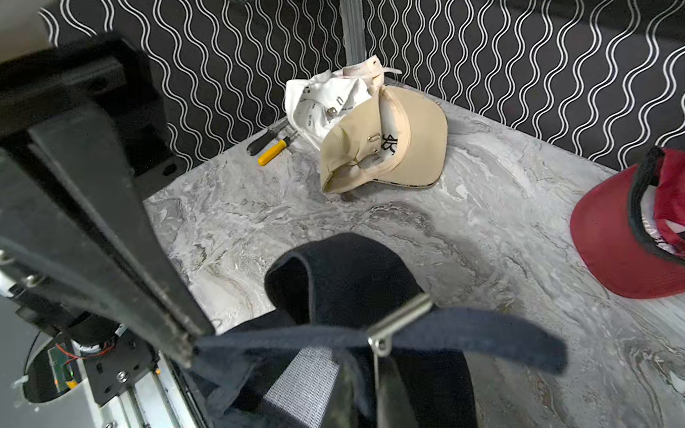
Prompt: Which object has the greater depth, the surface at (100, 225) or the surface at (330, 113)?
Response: the surface at (330, 113)

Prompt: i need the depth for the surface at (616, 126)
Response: 56.0 cm

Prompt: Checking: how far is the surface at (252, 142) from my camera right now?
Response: 78.7 cm

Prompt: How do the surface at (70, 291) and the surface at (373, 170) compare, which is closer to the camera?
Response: the surface at (70, 291)

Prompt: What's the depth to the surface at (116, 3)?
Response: 58.3 cm

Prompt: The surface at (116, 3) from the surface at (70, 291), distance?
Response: 65.0 cm

